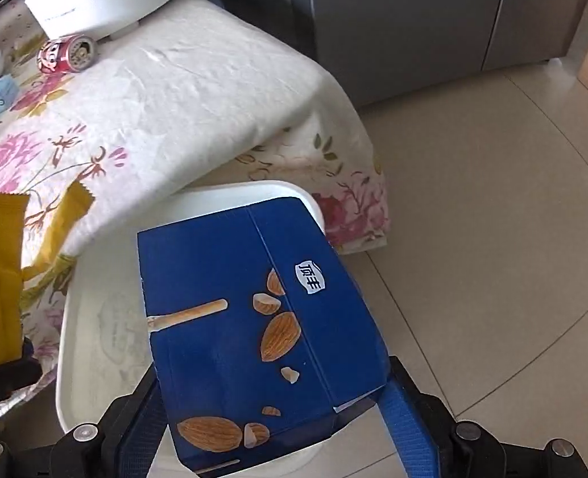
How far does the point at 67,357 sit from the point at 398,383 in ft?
0.878

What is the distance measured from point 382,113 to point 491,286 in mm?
379

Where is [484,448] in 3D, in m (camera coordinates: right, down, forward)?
(0.046, 0.048, 0.063)

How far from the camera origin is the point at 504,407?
1.322 feet

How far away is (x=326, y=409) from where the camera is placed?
9.0 cm

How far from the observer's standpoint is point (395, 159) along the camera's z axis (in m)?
0.594

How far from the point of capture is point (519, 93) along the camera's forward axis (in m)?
0.661

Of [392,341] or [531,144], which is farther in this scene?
[531,144]

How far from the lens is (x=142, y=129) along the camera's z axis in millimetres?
266

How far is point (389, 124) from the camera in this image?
0.630 metres

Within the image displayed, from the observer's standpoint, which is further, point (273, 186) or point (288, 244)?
point (273, 186)

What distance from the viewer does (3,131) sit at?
12.73 inches

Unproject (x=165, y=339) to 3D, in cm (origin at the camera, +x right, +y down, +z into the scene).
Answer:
(-4.0, 3.1, 10.0)

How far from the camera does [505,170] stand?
56.9cm

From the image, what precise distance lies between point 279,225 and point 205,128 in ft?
0.521

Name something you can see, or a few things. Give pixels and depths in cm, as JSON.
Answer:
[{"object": "blue almond-stick box", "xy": [253, 328], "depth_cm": 10.5}]

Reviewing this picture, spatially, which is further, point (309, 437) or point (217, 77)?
point (217, 77)

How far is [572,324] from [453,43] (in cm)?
53.8
